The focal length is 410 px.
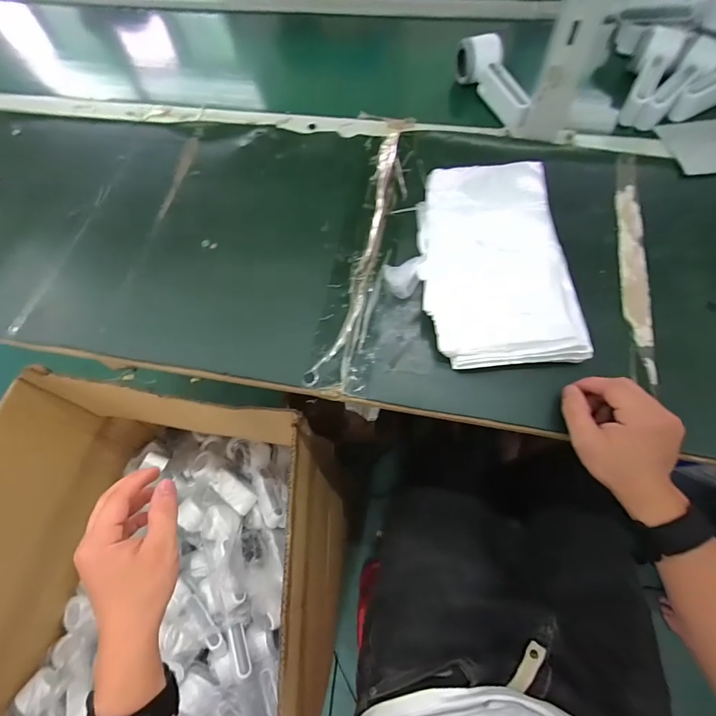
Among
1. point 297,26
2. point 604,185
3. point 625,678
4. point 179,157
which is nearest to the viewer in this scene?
point 625,678

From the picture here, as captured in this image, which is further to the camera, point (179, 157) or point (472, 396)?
point (179, 157)

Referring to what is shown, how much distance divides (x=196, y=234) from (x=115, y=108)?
13.02 inches

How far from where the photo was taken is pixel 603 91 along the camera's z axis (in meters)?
0.69

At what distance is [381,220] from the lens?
0.52 metres

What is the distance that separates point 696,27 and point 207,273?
2.545ft

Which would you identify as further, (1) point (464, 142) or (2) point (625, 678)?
(1) point (464, 142)

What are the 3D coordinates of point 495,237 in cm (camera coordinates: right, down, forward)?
(15.4, -13.6, 45.8)

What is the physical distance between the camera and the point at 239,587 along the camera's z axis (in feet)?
2.10

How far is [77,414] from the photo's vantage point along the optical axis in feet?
2.29

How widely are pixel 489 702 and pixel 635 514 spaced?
0.24 m

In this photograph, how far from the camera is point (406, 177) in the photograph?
546 mm

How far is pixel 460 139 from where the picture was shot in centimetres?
55.7

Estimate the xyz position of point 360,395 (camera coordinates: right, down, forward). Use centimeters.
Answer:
(0.2, 4.0, 44.2)

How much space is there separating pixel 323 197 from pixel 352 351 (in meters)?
0.24

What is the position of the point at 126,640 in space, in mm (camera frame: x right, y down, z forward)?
(-171, 209, 300)

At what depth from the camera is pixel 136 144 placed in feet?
2.05

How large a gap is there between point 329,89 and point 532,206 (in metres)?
1.90

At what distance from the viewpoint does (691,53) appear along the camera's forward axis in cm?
56.8

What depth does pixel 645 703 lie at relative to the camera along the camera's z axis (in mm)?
417

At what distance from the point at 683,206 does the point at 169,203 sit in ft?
2.19

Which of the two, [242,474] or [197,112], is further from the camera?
[242,474]

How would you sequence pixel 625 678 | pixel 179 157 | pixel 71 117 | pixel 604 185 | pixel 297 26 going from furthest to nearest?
pixel 297 26, pixel 71 117, pixel 179 157, pixel 604 185, pixel 625 678
